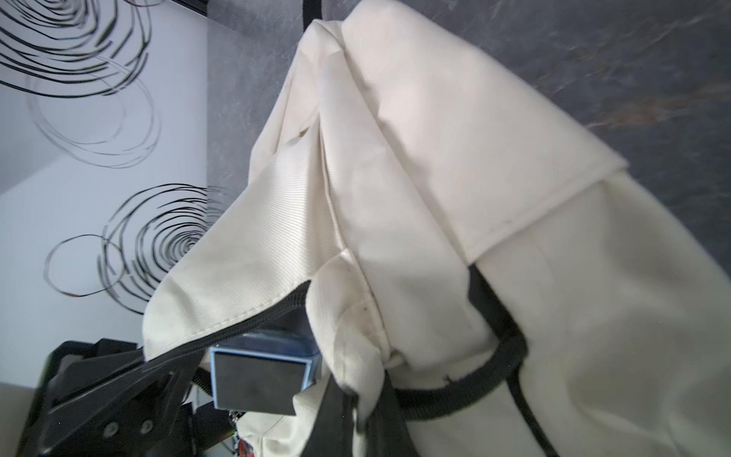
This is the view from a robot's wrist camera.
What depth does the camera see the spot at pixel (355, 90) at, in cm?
12.3 centimeters
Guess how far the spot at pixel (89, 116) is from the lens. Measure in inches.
20.2 inches
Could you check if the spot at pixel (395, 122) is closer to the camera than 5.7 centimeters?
No
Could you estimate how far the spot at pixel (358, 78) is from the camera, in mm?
135 millimeters
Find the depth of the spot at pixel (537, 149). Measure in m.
0.081 meters
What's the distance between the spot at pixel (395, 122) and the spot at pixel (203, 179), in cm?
69.3 centimeters
